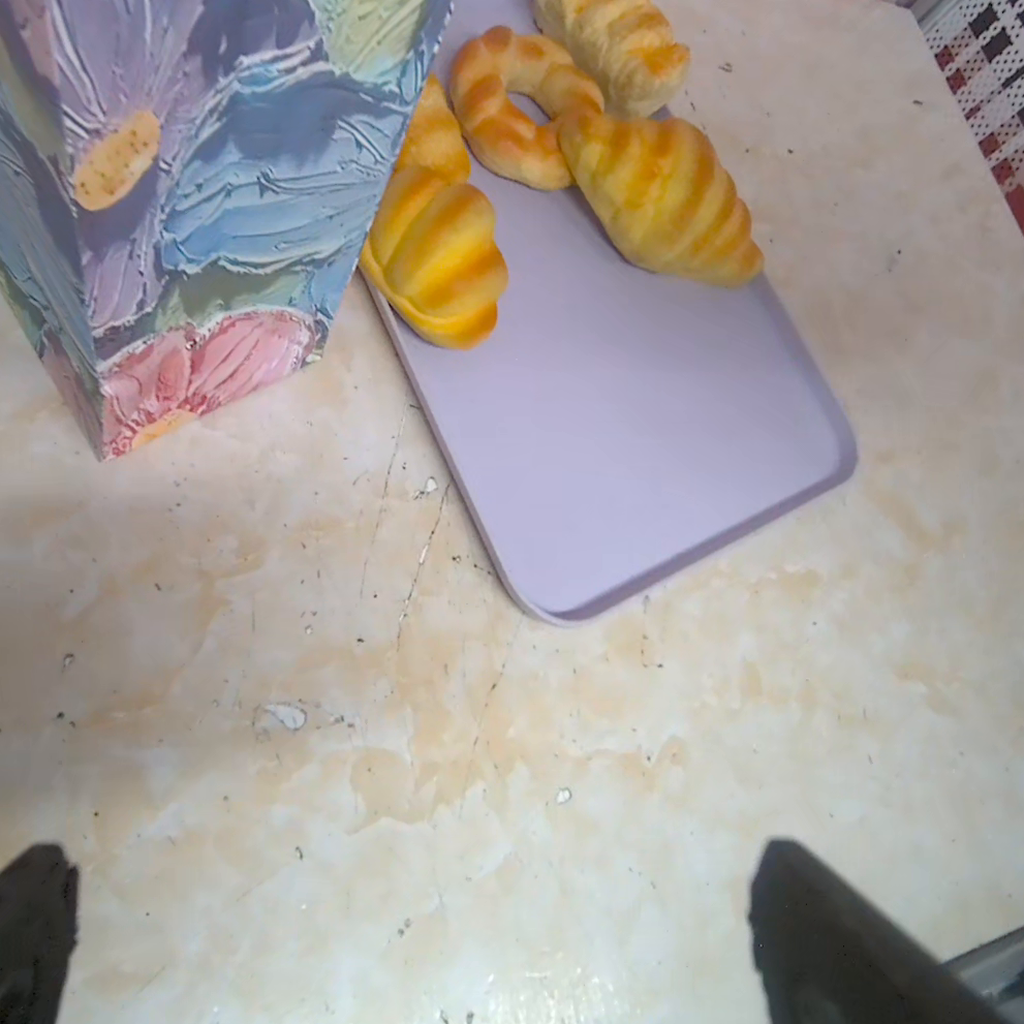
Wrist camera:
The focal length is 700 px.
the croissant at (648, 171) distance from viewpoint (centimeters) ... 38
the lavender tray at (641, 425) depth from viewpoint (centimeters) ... 39
